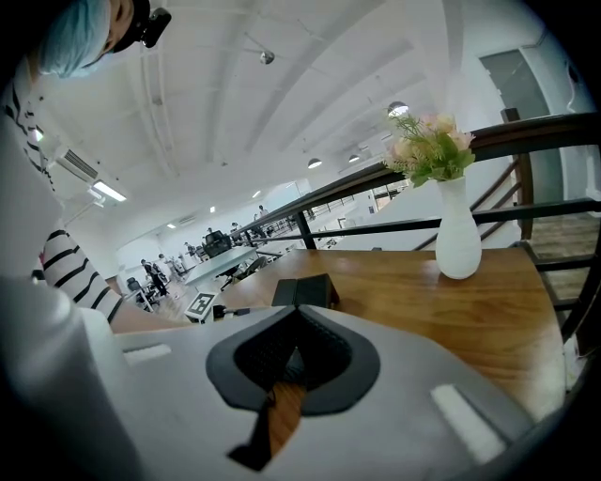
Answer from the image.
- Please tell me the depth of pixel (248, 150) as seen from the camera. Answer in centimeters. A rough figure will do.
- 458 centimeters.
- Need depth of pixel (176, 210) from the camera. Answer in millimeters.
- 4234 millimeters.
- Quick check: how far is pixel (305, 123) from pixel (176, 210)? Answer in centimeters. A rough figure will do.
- 556 centimeters.
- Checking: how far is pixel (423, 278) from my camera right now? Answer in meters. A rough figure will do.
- 0.31 meters.
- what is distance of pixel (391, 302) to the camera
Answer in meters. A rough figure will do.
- 0.30 meters.
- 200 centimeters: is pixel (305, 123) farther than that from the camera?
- Yes.
